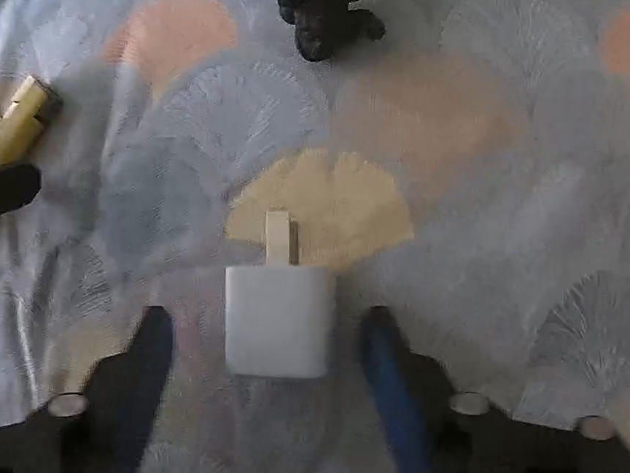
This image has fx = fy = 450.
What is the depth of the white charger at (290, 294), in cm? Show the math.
True size ≈ 2.7 cm
Edges: (225, 294), (335, 294)
Size in the image = 335 − 225 = 110 px
Distance from the camera = focal length × true size ÷ size in the image = 450 × 2.7 ÷ 110 = 11.0 cm
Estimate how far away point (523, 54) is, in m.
0.125
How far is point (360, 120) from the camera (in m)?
0.136
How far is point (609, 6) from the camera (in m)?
0.118
